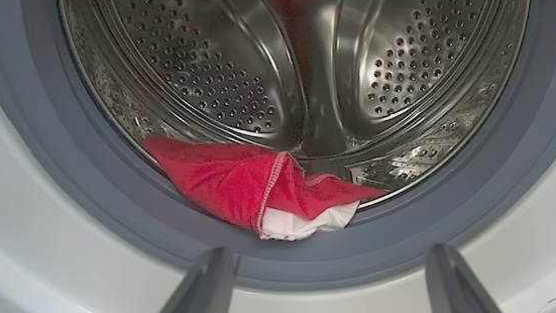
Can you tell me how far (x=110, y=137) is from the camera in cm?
32.6

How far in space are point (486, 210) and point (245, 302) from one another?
0.18 meters

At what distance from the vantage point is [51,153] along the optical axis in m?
0.29

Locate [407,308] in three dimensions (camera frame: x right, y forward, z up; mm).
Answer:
(98, 357, -116)

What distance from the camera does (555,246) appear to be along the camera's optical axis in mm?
310

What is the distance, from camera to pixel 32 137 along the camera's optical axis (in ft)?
0.94

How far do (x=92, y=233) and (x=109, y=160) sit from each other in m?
0.05

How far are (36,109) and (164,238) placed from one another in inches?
4.25

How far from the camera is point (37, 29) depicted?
26.5 centimetres

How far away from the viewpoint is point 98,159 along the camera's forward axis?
30.8cm

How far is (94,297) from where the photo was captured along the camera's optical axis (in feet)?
1.11

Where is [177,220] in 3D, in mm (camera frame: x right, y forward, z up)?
(-67, 336, -44)

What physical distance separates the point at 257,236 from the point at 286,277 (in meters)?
0.04

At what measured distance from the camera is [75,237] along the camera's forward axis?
0.32 m

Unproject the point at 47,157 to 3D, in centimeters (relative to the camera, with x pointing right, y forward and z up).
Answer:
(-12.9, 29.2, -0.1)

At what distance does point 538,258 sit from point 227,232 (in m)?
0.22

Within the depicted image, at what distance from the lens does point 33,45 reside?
264 millimetres

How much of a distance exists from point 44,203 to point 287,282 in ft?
0.54
